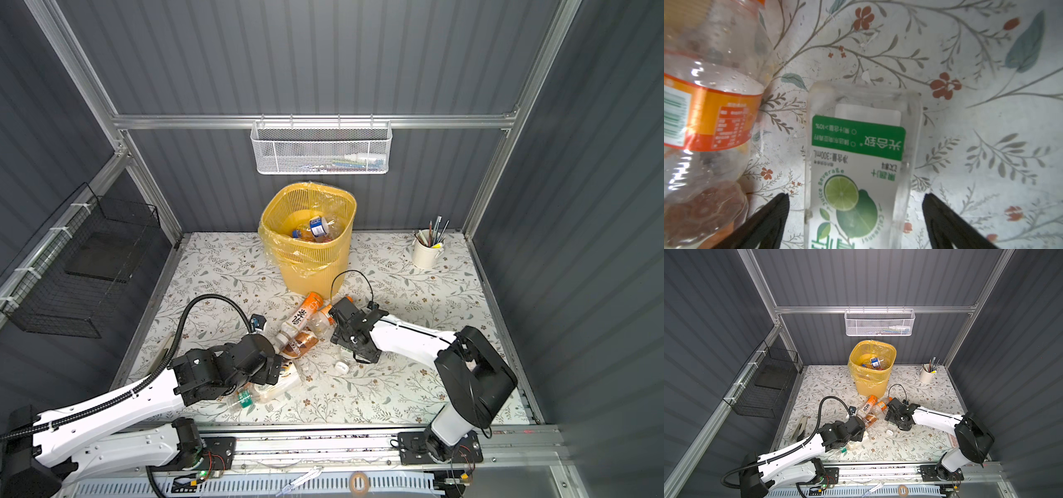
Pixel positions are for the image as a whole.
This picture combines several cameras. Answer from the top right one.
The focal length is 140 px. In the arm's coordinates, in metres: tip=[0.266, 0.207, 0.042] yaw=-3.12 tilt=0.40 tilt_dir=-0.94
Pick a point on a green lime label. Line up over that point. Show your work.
Green lime label: pixel (858, 168)
Spot straight below the gripper: (854, 201)
Error right in the image ≈ 0.004 m
Error up in the image ≈ 0.026 m
Image right, in the arm's axes = (cos(yaw), sin(yaw)) = (cos(-3.12), sin(-3.12)) = (-1.000, -0.022)
Image up, in the arm's axes = (-sin(yaw), cos(yaw)) = (0.022, -1.000)
Move = error right × image right + error up × image up = 0.004 × (-1.000, -0.022) + 0.026 × (0.022, -1.000) = (-0.003, -0.026) m
New position = tip + move = (0.266, 0.207) + (-0.003, -0.026) = (0.263, 0.181) m
Distance to move = √((-0.003)² + (-0.026)²) = 0.026 m
Already lined up (within 0.02 m)? 0.026 ≥ 0.02, so no
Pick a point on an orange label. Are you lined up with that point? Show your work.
Orange label: pixel (707, 112)
Spot straight below the gripper: (854, 201)
Error right in the image ≈ -0.086 m
Error up in the image ≈ 0.057 m
Image right, in the arm's axes = (cos(yaw), sin(yaw)) = (cos(-3.12), sin(-3.12)) = (-1.000, -0.022)
Image up, in the arm's axes = (-sin(yaw), cos(yaw)) = (0.022, -1.000)
Move = error right × image right + error up × image up = -0.086 × (-1.000, -0.022) + 0.057 × (0.022, -1.000) = (0.087, -0.055) m
New position = tip + move = (0.266, 0.207) + (0.087, -0.055) = (0.353, 0.152) m
Distance to move = √(0.087² + (-0.055)²) = 0.103 m
Lined up (within 0.02 m)? 0.103 ≥ 0.02, so no
